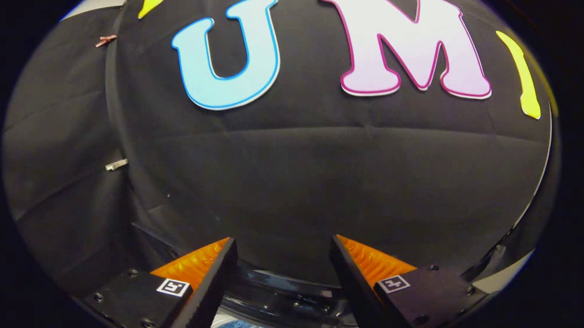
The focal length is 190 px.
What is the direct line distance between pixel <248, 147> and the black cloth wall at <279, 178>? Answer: Roughly 111 millimeters
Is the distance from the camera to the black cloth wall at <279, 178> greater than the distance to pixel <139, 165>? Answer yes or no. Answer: No
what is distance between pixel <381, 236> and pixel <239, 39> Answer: Roughly 638 millimeters
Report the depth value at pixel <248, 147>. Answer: Roughly 442 millimeters
